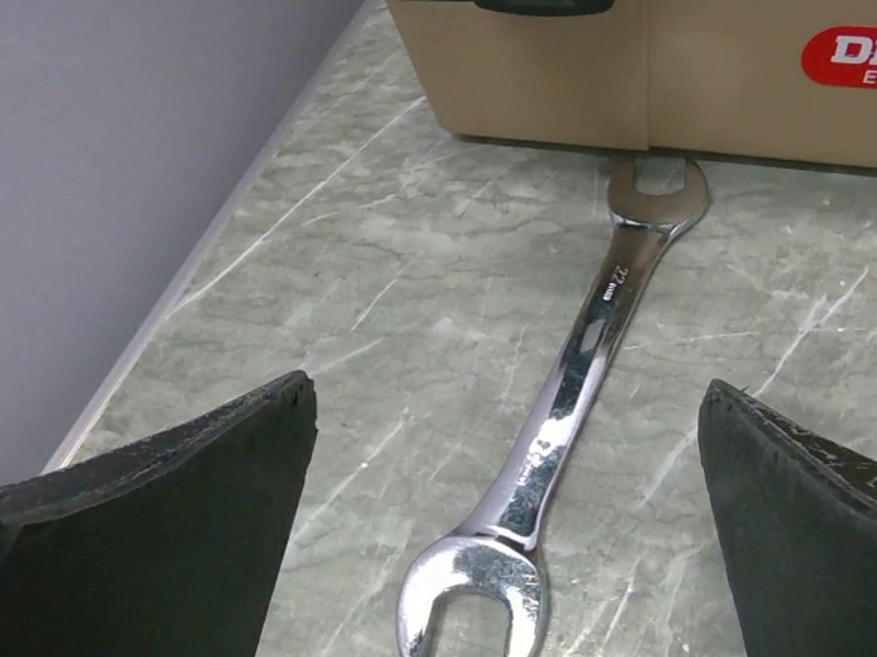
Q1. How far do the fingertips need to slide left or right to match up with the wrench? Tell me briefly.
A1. For the wrench: 10 millimetres left.

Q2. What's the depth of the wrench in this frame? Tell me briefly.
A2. It's about 212 millimetres away.

